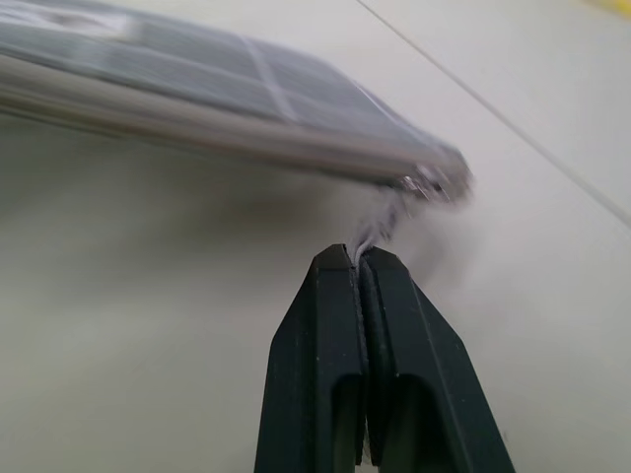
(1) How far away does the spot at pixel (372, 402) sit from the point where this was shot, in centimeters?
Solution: 6.1
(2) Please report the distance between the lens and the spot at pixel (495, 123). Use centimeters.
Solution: 19.8
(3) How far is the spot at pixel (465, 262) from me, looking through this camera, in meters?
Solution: 0.119
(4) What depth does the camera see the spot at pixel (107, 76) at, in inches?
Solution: 3.1
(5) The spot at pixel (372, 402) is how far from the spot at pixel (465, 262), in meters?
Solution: 0.072
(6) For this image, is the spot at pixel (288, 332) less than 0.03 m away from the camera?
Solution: No
